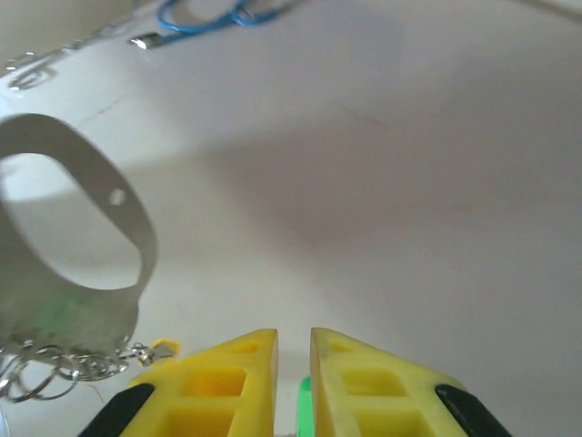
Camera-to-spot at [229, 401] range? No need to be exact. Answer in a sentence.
The depth is 6 cm.

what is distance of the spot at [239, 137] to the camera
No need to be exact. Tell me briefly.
40 cm or so.

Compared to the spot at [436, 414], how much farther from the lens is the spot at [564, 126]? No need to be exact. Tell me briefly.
29 cm, approximately.

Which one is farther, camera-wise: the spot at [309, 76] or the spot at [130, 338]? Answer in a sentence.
The spot at [309, 76] lies farther out.

